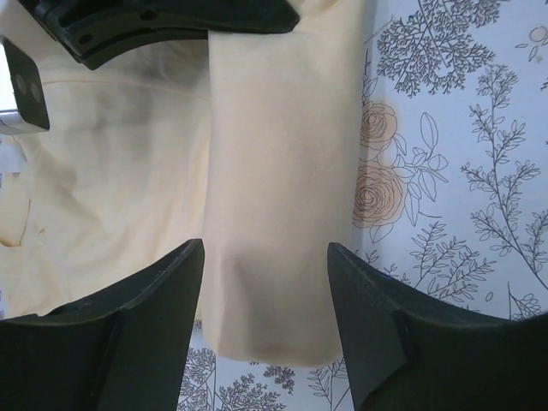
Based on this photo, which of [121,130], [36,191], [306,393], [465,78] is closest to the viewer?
[465,78]

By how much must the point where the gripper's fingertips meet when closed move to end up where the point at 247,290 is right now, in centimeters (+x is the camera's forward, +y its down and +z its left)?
(3.7, 2.7, 1.0)

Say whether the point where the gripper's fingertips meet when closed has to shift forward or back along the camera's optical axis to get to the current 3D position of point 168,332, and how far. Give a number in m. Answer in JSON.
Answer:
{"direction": "back", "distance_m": 0.050}

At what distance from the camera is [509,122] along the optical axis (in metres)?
0.17

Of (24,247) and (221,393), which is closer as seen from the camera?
(221,393)

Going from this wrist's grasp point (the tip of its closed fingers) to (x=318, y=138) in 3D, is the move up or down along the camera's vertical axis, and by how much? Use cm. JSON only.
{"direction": "up", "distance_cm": 5.5}

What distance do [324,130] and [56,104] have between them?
9.43 inches

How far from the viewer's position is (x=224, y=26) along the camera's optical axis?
0.18 metres

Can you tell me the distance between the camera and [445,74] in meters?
0.18

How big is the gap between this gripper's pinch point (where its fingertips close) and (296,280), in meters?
0.04

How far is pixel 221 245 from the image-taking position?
7.33 inches

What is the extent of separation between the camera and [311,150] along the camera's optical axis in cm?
17.6

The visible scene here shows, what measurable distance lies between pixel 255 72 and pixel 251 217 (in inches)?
3.09

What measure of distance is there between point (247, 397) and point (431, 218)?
16.8cm

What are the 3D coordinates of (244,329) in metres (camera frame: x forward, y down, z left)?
(0.189, 0.068, 0.013)

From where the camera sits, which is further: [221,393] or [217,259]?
[221,393]

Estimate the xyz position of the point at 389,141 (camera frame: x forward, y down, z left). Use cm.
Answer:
(19.5, -3.9, -7.1)

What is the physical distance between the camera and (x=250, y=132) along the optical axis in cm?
18.1

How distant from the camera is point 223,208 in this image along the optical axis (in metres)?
0.19

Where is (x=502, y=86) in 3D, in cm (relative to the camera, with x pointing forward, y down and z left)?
(17.5, -6.5, -12.4)

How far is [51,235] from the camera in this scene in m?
0.29

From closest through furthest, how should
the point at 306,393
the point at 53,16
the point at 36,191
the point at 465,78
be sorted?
the point at 53,16
the point at 465,78
the point at 306,393
the point at 36,191

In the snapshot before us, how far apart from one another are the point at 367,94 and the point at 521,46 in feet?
0.26

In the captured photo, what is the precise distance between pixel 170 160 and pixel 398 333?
0.20m

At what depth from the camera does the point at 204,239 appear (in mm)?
196

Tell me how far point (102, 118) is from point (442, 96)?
0.24 meters

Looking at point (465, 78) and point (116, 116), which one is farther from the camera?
point (116, 116)
